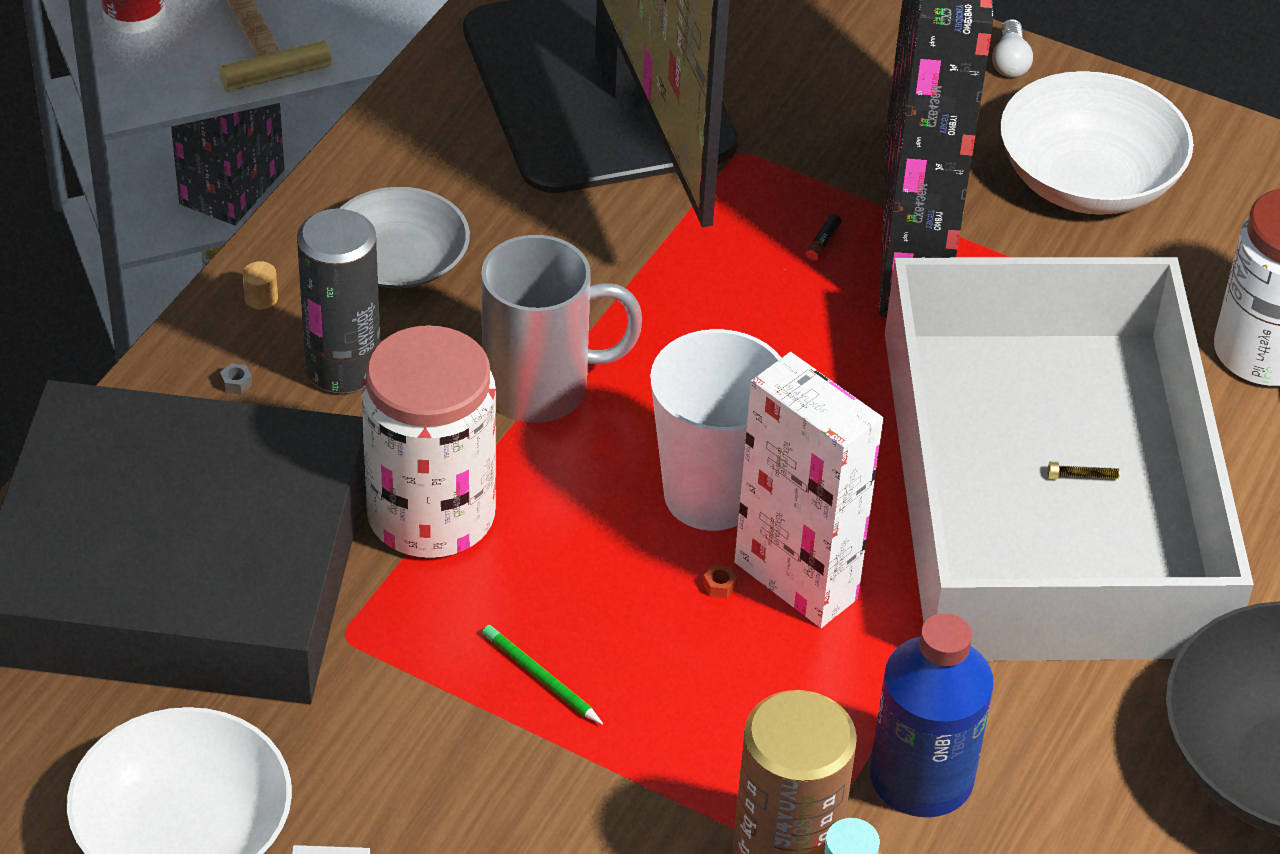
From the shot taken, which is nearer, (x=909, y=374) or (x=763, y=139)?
(x=909, y=374)

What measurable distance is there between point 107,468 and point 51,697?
15.8cm

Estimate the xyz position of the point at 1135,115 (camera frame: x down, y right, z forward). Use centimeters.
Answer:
(-23.8, 37.8, 229.1)

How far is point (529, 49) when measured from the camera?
2341 millimetres

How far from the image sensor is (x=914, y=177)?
6.778 ft

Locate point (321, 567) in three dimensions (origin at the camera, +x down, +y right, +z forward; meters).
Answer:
(0.090, -0.203, 1.916)

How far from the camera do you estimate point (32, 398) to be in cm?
322.7

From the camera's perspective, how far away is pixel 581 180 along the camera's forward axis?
7.353 feet

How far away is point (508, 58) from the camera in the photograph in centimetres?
233.3

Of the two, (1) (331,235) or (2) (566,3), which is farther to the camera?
(2) (566,3)

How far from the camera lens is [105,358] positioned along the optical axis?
10.734 ft

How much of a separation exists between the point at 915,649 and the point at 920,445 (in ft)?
0.717

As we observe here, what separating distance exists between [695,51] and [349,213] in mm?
258

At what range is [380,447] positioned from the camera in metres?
1.928

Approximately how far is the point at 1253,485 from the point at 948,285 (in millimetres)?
253

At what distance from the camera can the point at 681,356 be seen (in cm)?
199.2

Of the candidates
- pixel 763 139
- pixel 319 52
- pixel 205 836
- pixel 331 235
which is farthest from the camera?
pixel 319 52

